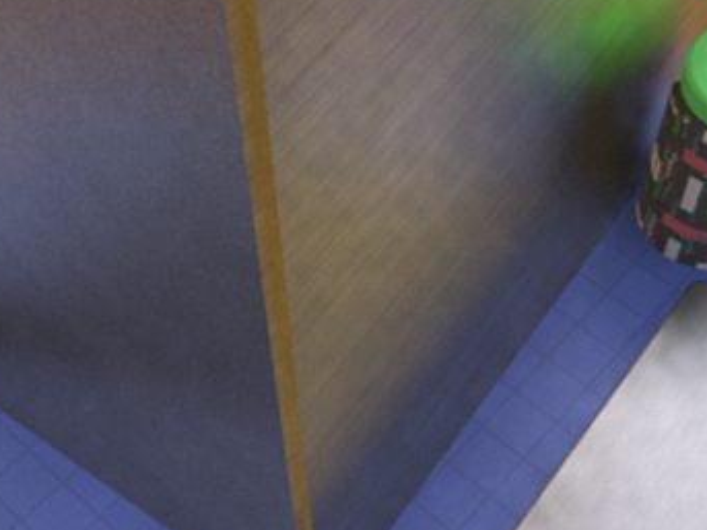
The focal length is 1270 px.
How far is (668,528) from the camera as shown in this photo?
0.592 m

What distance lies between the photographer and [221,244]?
1.103 ft

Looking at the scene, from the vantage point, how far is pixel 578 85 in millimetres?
496

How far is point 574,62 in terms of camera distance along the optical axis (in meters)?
0.475

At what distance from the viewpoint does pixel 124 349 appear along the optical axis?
17.75 inches

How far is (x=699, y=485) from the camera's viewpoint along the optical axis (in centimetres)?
60.4

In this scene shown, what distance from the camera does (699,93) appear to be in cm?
59.3

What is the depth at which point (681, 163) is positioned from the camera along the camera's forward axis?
62.7 centimetres

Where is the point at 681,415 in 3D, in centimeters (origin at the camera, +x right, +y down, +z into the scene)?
(16.2, 7.4, 62.5)

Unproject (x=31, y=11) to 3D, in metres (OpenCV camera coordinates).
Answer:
(-0.077, -0.061, 0.306)

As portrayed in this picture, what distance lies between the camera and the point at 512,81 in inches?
16.64
